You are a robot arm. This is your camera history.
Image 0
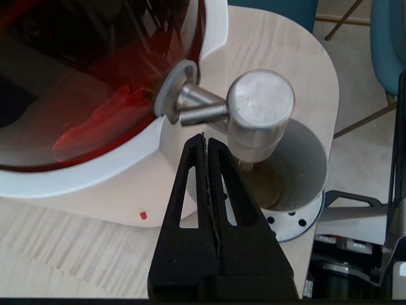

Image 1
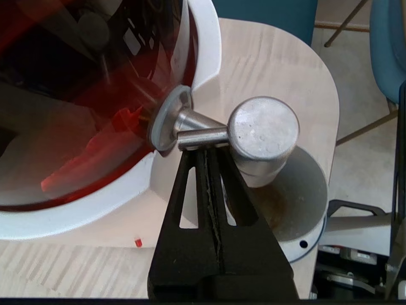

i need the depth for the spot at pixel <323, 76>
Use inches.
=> 15.9 in
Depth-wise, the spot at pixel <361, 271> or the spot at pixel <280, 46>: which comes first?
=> The spot at pixel <280, 46>
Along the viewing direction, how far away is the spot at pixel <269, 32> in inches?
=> 16.8 in
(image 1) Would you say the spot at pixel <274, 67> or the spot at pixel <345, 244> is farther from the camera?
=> The spot at pixel <345, 244>
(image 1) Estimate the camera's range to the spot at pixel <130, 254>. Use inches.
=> 13.9 in
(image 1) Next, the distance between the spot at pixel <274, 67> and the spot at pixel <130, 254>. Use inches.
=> 12.9 in
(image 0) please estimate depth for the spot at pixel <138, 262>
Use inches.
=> 13.7 in
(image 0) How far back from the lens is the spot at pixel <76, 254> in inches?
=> 14.1 in
